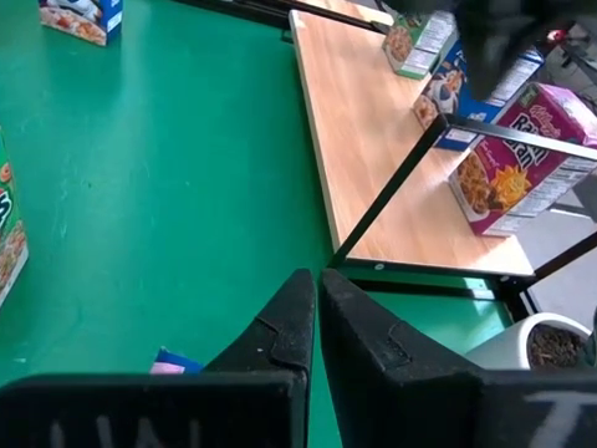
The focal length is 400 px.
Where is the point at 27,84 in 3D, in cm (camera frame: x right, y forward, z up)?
(-25.5, 37.1, 13.2)

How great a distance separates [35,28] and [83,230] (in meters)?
0.28

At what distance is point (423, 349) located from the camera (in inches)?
2.58

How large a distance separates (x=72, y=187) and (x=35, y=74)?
150mm

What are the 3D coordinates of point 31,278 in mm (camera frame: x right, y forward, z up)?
(-180, 267, -37)

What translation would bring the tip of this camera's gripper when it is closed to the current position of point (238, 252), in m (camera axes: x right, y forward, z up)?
(-0.057, 0.225, -0.005)

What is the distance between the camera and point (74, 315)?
0.26 m

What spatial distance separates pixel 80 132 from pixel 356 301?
35.7cm

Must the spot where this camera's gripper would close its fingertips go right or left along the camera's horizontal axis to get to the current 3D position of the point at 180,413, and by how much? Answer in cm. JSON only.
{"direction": "left", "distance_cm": 1.7}

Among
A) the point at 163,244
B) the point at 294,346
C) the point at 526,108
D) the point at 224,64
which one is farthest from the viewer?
the point at 224,64

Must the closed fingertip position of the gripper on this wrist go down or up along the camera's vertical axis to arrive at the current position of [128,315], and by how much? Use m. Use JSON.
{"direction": "down", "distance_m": 0.044}

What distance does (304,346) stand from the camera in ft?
0.22

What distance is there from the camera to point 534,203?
1.127 feet

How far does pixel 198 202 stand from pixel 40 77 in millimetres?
205

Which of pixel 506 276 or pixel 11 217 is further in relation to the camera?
pixel 506 276

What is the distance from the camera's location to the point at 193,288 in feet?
0.99

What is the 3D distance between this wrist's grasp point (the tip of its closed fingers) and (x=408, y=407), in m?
0.06

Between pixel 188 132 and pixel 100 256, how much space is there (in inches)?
6.44

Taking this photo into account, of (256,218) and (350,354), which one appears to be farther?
(256,218)

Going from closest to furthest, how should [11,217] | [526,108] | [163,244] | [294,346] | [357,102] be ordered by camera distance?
[294,346], [11,217], [163,244], [526,108], [357,102]

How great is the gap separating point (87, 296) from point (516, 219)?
0.35m

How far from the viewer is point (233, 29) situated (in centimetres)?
55.3

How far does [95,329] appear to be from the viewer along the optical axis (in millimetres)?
261

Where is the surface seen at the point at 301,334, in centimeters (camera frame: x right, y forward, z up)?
(0.0, 7.0, -1.9)

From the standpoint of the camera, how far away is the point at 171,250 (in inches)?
12.40

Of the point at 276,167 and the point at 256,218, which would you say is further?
the point at 276,167

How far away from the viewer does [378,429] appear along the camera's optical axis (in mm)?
61
